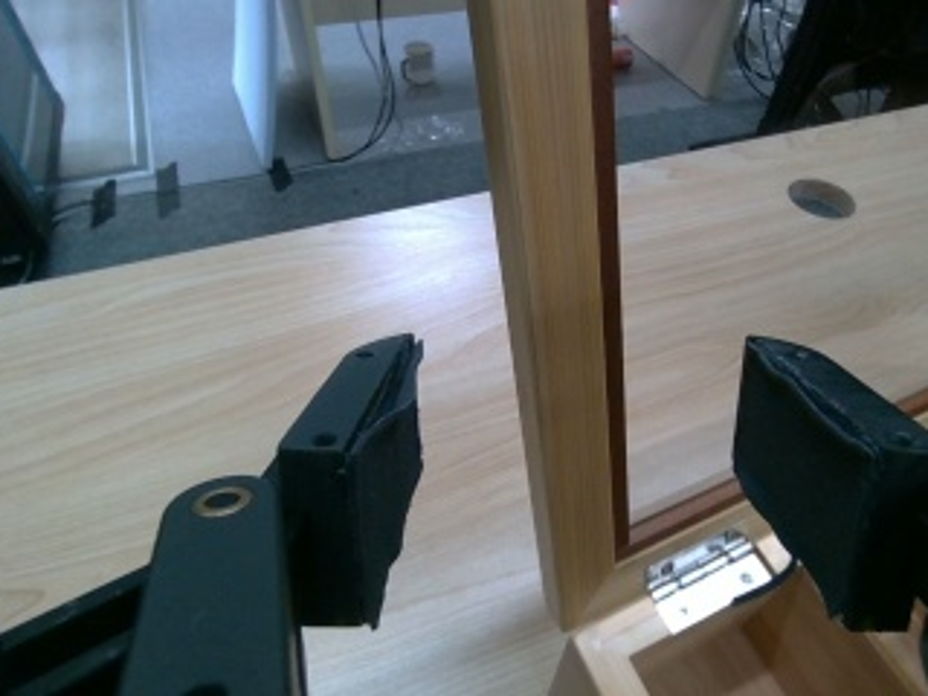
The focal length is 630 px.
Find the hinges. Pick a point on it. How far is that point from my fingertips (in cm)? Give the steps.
Where the fingertips would meet: pixel (578, 389), depth ≈ 11.4 cm
Hinges: pixel (700, 569), depth ≈ 19.1 cm
Ahead = object depth - fingertip depth = 19.1 - 11.4 = 7.7 cm
Right of the fingertips ≈ 4.4 cm
Down from the fingertips ≈ 6.0 cm
Straight-line distance = √(ahead² + right² + down²) = √(7.7² + 4.4² + 6.0²) = 10.7 cm
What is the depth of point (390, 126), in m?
1.75
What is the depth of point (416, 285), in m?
0.37
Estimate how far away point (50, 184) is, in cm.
140.5
